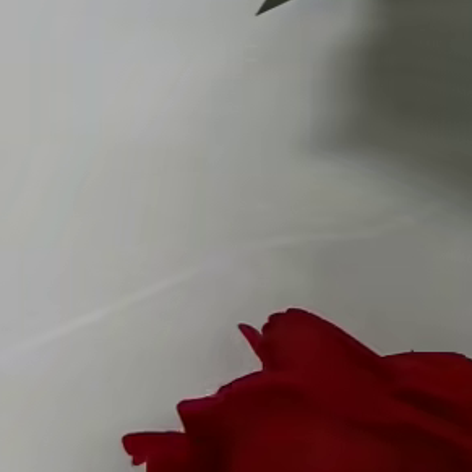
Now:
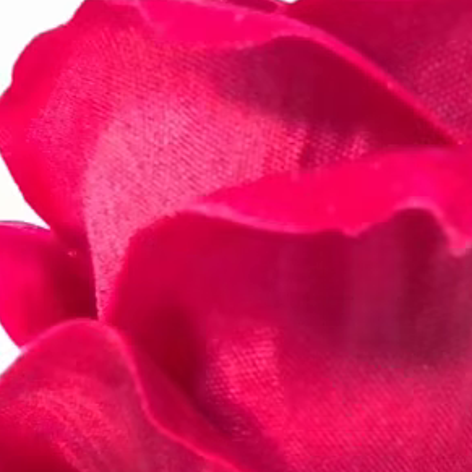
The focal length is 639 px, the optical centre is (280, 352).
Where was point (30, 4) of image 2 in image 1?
[69, 210]
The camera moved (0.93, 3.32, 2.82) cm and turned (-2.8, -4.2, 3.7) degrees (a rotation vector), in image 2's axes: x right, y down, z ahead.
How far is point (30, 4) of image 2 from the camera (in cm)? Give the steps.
Same point in image 1: (69, 210)
Lens distortion: too large to triangulate
Depth ≈ 13.3 cm
